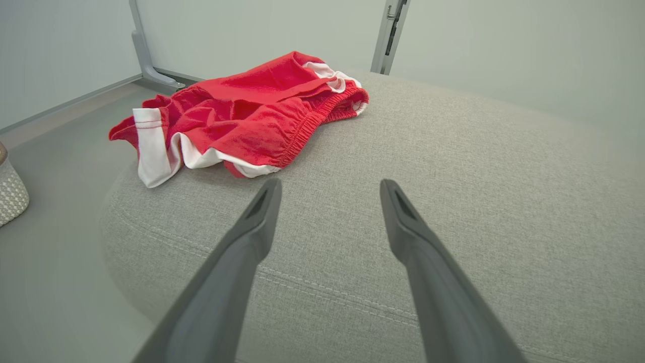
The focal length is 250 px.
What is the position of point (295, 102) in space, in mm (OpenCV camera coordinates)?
(-26, -73, 255)

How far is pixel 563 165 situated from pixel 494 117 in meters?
0.11

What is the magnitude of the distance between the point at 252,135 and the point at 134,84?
1.17 metres

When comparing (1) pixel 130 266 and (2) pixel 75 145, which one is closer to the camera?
(1) pixel 130 266

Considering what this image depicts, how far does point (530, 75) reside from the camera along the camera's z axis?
675mm

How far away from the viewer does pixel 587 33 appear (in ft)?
1.90

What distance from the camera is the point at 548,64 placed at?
2.120 feet

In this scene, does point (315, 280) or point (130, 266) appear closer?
point (315, 280)

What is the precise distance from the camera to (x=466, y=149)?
0.966 ft

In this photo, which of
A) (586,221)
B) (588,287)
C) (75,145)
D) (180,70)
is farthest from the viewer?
(180,70)

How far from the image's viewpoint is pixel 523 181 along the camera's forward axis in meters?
0.26

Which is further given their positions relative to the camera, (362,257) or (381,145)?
(381,145)

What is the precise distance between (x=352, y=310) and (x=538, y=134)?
1.200ft

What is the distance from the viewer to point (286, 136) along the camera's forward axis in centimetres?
23.5

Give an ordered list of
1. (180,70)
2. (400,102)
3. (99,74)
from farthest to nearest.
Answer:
(180,70), (99,74), (400,102)

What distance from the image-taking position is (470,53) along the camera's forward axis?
690mm

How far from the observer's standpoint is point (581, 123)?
0.42 m

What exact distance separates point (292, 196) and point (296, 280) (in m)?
0.08

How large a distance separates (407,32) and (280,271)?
0.76m

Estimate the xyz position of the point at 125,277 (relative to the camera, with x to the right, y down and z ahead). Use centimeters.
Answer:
(-19.2, 10.3, 23.7)

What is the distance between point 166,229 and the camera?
0.23 meters

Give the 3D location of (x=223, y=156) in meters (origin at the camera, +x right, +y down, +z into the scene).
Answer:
(-0.083, -0.015, 0.212)

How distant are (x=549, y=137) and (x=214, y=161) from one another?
0.44m
